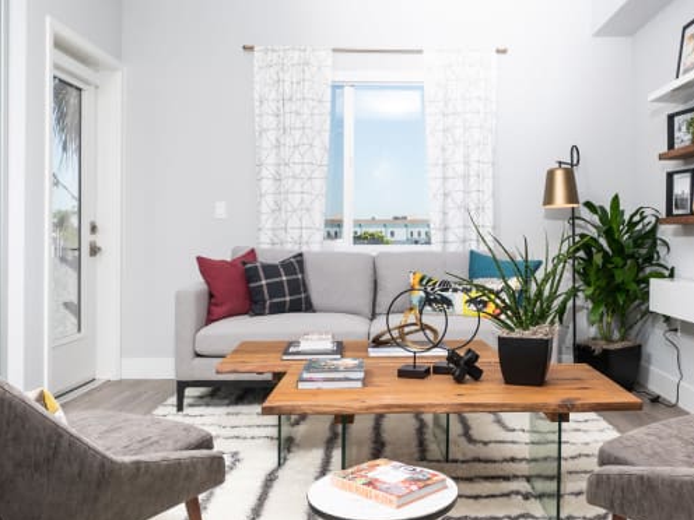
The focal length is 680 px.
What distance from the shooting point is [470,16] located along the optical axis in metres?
4.71

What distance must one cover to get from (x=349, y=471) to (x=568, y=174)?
10.8ft

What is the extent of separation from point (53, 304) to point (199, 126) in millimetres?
1505

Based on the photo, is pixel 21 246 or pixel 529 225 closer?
pixel 21 246

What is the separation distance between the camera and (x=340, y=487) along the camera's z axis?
151 centimetres

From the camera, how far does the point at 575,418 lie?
129 inches

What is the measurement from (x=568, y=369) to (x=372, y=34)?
3065mm

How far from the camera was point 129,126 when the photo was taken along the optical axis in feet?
16.0

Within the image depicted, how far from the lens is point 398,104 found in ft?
15.8

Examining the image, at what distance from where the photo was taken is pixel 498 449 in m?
2.85

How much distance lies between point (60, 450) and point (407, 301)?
9.78ft

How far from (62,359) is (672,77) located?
402cm

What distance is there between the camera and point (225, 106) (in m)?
4.85

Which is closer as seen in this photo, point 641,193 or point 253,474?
point 253,474

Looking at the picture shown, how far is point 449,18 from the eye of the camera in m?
4.72

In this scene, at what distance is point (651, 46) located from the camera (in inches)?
169

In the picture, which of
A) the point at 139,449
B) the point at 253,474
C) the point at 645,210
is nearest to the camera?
the point at 139,449

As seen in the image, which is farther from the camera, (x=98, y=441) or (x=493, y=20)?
(x=493, y=20)

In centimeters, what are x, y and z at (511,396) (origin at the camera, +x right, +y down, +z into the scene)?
(52, 43, 210)

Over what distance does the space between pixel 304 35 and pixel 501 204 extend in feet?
5.83

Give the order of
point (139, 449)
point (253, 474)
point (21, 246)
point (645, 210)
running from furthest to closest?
point (645, 210), point (21, 246), point (253, 474), point (139, 449)

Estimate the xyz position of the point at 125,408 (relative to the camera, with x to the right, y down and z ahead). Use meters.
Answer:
(-1.19, 0.82, 3.89)

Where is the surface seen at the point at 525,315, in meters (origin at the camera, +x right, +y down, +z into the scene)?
(0.61, 0.19, 2.27)
